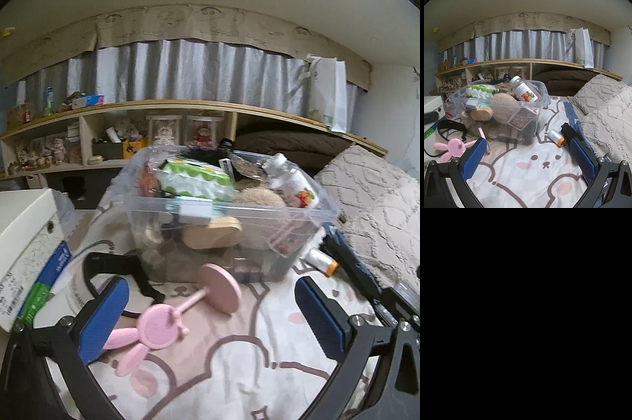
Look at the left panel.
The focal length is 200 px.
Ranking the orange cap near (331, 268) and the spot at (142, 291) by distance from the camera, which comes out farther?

the orange cap near (331, 268)

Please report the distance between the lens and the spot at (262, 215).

263 millimetres

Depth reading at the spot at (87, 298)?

206 millimetres

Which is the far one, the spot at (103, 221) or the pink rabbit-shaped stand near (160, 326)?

the spot at (103, 221)

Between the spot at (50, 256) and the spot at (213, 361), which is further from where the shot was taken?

the spot at (50, 256)

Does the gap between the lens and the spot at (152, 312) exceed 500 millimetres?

nope

